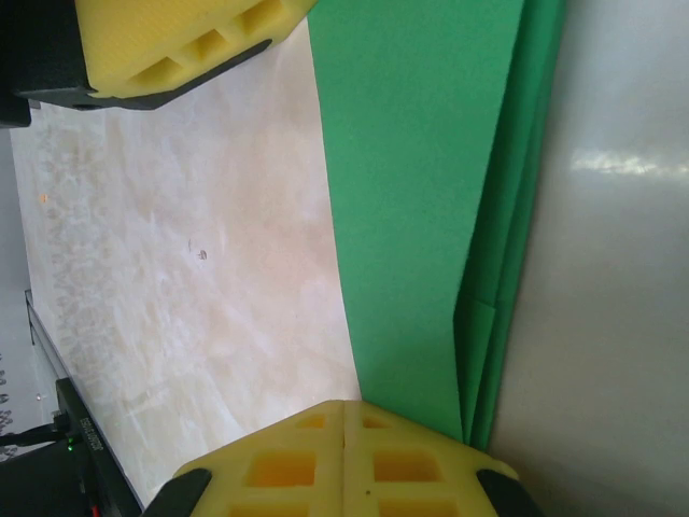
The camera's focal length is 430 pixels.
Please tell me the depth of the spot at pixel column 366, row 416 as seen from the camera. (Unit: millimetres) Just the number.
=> 82
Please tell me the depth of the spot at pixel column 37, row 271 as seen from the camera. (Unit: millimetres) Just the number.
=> 415
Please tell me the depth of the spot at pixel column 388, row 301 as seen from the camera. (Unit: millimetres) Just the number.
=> 77
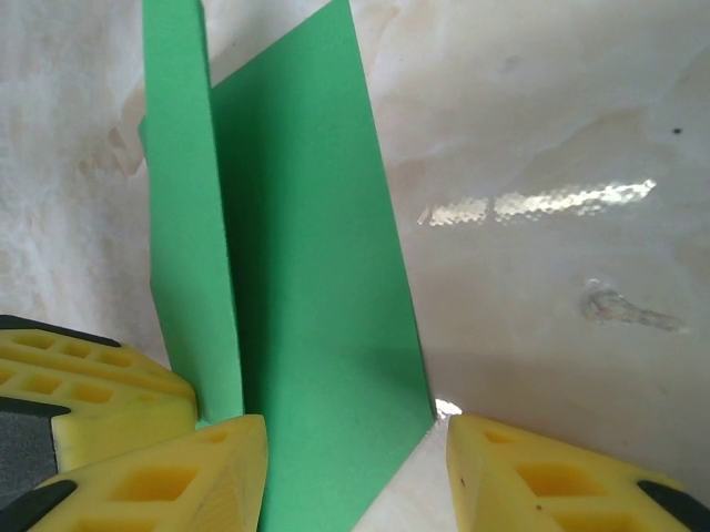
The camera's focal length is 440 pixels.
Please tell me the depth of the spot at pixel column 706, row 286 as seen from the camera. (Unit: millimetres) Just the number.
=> 63
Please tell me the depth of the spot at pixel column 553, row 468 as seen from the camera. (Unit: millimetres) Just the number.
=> 70
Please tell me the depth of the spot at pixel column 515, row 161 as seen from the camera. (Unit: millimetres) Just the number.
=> 77
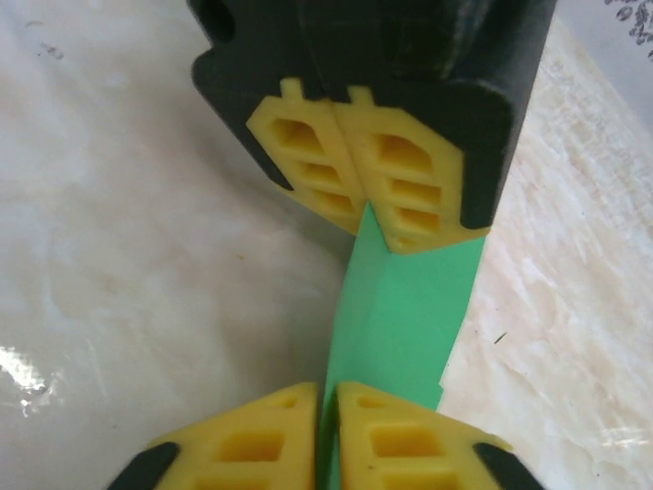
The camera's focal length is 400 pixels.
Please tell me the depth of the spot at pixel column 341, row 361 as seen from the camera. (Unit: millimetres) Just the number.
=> 99
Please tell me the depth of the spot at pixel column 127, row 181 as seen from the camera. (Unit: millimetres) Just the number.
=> 108
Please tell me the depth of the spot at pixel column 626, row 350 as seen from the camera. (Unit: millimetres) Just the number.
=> 230
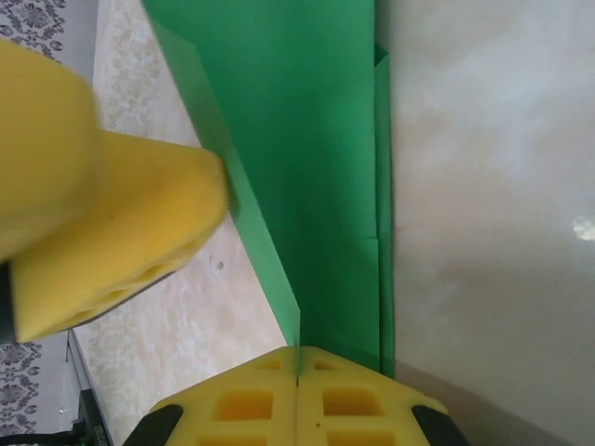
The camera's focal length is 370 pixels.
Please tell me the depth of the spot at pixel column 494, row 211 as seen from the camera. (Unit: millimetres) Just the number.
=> 66
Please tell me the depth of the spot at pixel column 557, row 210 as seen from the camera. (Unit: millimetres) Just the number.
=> 59
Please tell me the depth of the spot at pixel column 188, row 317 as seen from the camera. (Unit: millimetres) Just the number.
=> 177
